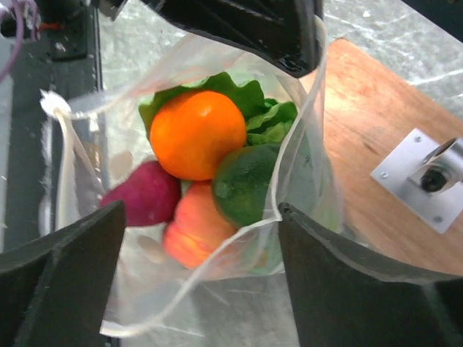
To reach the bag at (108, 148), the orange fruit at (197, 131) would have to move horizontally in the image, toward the left.
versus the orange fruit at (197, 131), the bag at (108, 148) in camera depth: farther
